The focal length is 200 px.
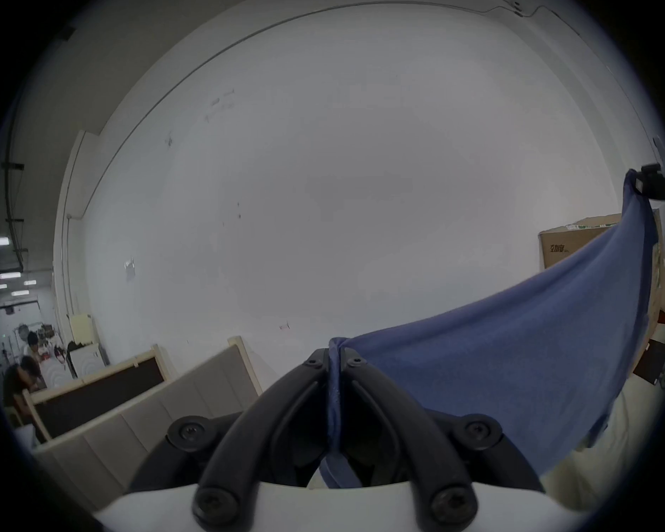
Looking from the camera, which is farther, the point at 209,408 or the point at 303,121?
the point at 303,121

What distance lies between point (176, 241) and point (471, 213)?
58.90 inches

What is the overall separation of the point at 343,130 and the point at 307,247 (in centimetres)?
54.3

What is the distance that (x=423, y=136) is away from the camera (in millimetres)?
684

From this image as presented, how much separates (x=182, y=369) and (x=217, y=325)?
0.593m

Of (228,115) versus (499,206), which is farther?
(228,115)

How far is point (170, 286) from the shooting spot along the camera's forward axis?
3.164 feet

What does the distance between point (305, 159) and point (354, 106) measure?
0.349 metres

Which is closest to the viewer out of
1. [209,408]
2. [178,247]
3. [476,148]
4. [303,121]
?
[209,408]

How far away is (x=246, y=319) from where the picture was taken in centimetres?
87.3

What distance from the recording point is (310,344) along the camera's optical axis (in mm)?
821

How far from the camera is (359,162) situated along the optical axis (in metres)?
0.746

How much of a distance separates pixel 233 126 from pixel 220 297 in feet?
3.047

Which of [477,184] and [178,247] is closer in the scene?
[477,184]

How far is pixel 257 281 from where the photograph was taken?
852mm

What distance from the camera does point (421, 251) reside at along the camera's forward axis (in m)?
0.718

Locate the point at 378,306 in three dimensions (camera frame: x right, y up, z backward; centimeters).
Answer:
(17.9, -15.7, -75.9)

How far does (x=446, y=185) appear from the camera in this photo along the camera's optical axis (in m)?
0.682

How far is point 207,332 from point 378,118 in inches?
53.21

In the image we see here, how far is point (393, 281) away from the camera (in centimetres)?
74.4

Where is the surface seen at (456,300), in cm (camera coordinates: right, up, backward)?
(49.3, -13.6, -69.6)

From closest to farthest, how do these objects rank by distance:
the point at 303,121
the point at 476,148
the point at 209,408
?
the point at 209,408, the point at 476,148, the point at 303,121

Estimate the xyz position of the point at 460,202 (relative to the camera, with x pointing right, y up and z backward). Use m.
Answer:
(0.511, 0.255, -0.675)
